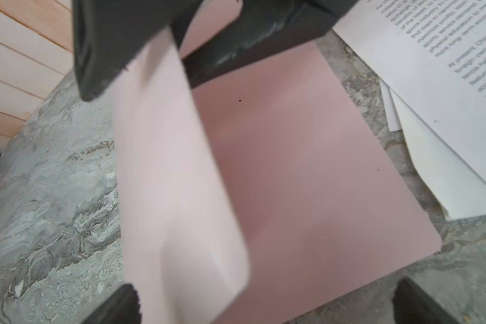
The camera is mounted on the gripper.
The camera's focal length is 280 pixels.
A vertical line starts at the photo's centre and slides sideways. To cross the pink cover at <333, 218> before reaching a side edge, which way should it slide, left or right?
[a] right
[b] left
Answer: [a]
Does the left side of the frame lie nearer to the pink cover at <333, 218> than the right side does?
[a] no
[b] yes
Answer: [a]
